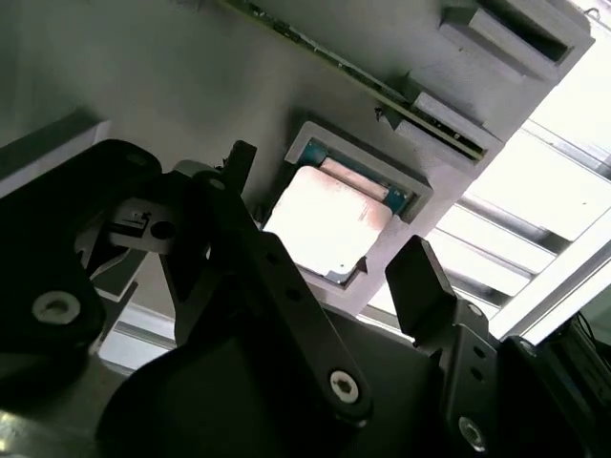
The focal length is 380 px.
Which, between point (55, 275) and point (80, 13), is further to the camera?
point (80, 13)

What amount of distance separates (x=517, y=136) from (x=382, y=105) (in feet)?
0.194

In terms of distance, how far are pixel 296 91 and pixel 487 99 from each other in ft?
0.232

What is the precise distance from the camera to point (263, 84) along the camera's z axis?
14.0 centimetres

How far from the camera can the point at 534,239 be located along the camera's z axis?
18.0 cm

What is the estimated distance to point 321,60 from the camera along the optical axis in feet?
0.375

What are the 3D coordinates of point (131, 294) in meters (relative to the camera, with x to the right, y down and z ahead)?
(-0.087, 0.034, 0.190)

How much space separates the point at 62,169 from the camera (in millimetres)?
83

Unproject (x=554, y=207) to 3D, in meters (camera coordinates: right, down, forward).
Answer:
(0.113, -0.009, 0.170)

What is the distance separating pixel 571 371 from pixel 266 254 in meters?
1.029

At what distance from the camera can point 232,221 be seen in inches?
3.82

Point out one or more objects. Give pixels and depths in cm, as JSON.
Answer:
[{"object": "cpu", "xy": [329, 224], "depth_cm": 15.3}]

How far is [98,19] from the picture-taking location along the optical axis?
0.131 meters

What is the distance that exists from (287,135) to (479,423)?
11.6 centimetres

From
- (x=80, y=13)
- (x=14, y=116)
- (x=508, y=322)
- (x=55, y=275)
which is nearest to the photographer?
(x=55, y=275)

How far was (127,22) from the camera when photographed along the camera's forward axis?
0.131 meters

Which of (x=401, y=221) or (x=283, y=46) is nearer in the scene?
(x=283, y=46)

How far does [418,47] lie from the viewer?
131 millimetres
